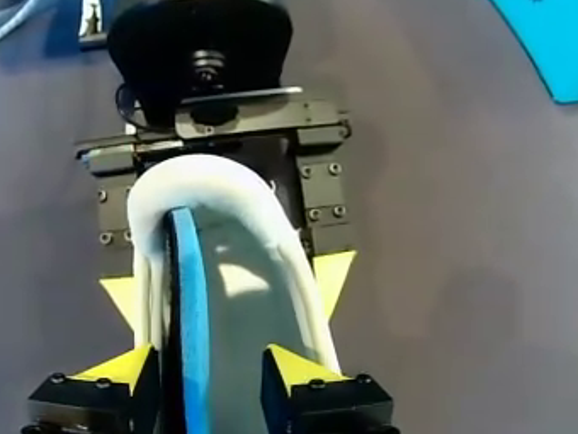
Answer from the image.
Prompt: Report the depth value at pixel (x=362, y=206).
A. 0.082 m
B. 0.134 m
C. 0.050 m
D. 0.220 m
Response: D

Prompt: How far is pixel (x=417, y=33) away from pixel (x=245, y=205)?
A. 0.258 m
B. 0.117 m
Response: A

Prompt: Pixel (x=434, y=22) and pixel (x=362, y=206): distance?
A. 0.638 m
B. 0.352 m
C. 0.107 m
D. 0.194 m
Response: D

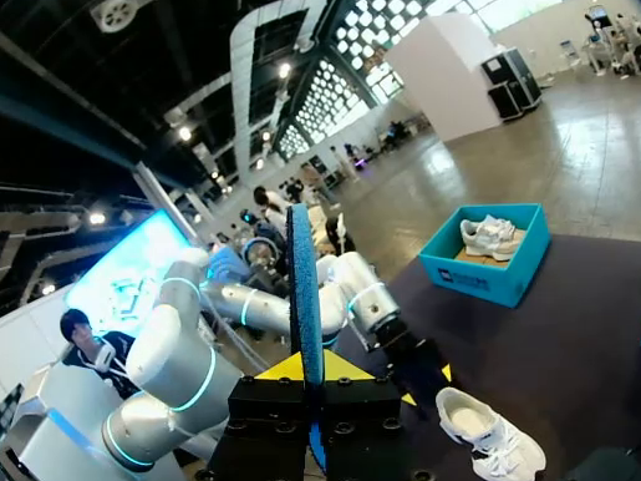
Prompt: Report the depth value at the shoe at (x=491, y=434).
A. 0.153 m
B. 0.270 m
Response: B

Prompt: How far is pixel (x=464, y=80) away from the shoe at (x=491, y=434)?
A. 2.065 m
B. 10.395 m
C. 6.066 m
D. 3.540 m
Response: C

Prompt: Pixel (x=387, y=151) and pixel (x=299, y=57): distance?
A. 11.040 m
B. 7.781 m
C. 3.865 m
D. 5.484 m
Response: C

